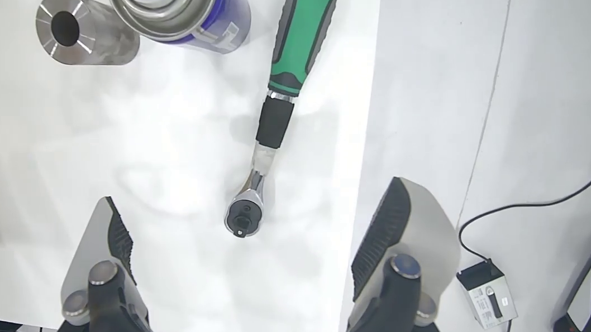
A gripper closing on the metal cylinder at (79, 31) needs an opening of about 39 mm.
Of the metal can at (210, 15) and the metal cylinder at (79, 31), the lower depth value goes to the metal can.
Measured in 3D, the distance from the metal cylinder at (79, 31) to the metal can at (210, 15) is 97 mm.
